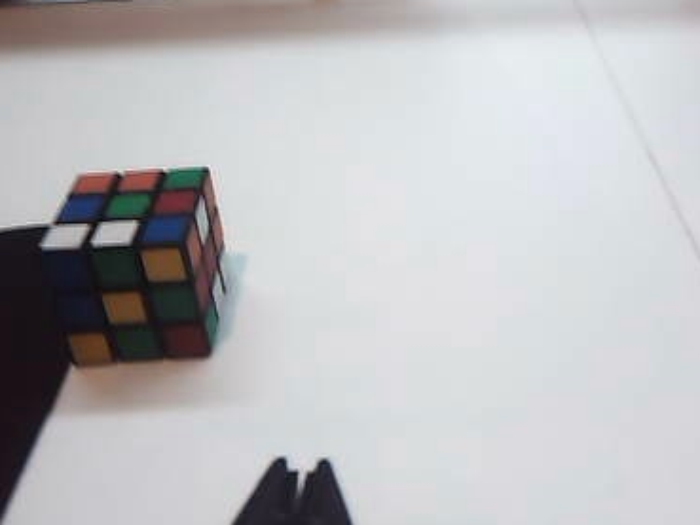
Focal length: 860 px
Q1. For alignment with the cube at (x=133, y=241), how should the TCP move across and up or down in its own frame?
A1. 9 centimeters to the left, 11 centimeters down

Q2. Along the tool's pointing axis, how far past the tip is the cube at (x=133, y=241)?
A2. 20 centimeters

